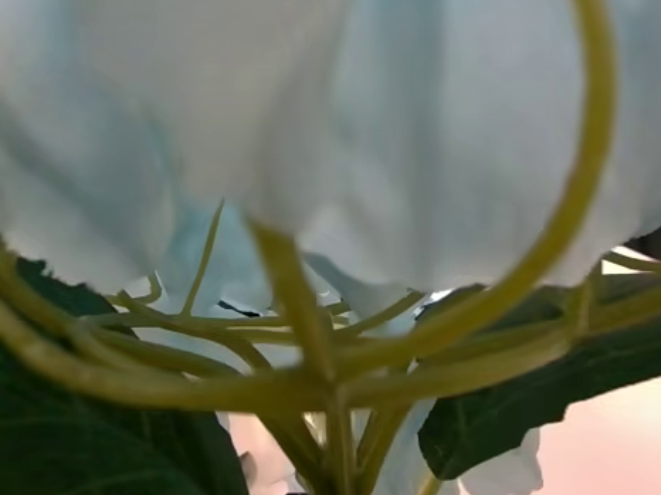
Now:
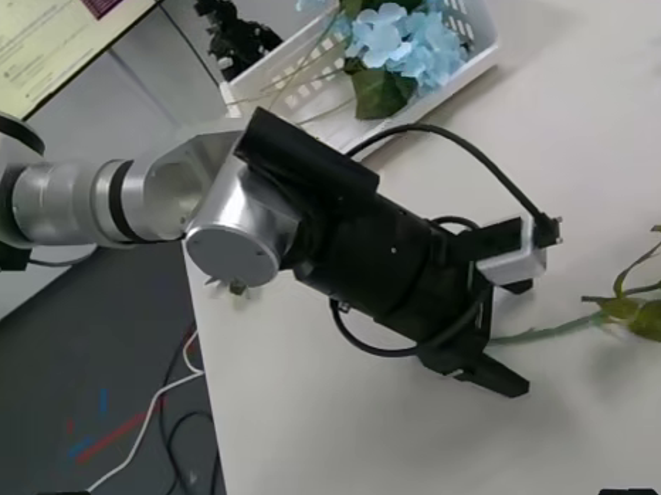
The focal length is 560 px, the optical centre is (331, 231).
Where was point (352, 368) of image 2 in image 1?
out of view
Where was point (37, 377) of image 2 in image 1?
out of view
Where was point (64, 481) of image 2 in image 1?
out of view
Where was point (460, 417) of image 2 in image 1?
out of view
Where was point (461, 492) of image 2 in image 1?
out of view
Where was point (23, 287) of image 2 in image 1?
out of view
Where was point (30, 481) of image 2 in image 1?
out of view
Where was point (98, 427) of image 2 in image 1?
out of view
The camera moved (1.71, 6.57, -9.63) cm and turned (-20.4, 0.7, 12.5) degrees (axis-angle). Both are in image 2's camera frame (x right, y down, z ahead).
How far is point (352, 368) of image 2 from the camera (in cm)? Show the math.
In image 1: out of view, so can't triangulate
Depth by eye ~ 55.0 cm
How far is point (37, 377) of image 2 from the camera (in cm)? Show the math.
In image 1: out of view, so can't triangulate
Depth by eye ~ 232.0 cm
